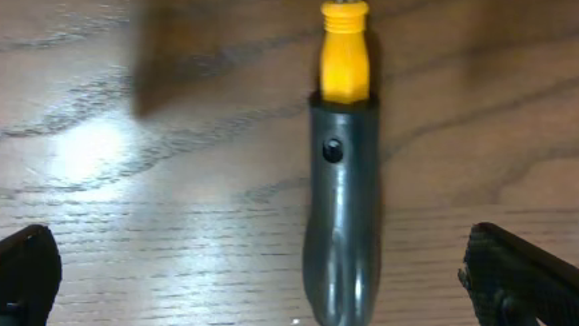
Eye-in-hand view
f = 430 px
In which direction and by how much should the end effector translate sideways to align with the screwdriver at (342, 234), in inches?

right: 0.9 in

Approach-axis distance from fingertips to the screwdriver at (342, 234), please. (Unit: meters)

0.018 m

